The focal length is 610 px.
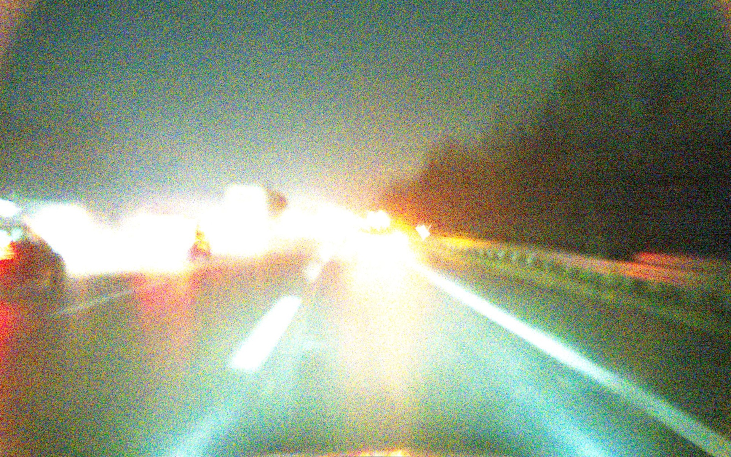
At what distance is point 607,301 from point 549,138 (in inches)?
680

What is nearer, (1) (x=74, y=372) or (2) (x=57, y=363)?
(1) (x=74, y=372)

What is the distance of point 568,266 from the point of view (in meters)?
18.4

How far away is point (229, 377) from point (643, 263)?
9.89 meters

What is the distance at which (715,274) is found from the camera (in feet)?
34.4

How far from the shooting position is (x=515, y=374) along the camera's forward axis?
640 centimetres

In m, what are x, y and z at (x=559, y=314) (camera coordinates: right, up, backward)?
(3.29, -1.49, -10.77)

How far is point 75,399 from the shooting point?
5.39 meters

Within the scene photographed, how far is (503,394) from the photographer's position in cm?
577

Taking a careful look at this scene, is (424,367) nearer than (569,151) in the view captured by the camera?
Yes

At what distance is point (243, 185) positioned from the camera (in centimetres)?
4190

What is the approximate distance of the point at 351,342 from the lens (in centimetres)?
813

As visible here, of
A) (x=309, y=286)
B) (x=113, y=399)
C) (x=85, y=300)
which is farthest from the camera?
(x=309, y=286)

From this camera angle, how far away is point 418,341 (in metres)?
8.15

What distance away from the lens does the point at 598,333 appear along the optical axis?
28.6 feet

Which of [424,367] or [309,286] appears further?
[309,286]

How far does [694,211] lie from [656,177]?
3.48 metres

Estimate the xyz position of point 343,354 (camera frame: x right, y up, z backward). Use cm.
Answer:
(-33, -147, -732)

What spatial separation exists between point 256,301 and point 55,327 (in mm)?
3902

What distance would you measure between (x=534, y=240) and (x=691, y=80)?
1526cm

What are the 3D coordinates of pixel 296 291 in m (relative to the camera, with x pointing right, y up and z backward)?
(-1.72, -1.46, -14.09)

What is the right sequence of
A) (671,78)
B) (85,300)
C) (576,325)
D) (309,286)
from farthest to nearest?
1. (671,78)
2. (309,286)
3. (85,300)
4. (576,325)

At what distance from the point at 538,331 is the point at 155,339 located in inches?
211
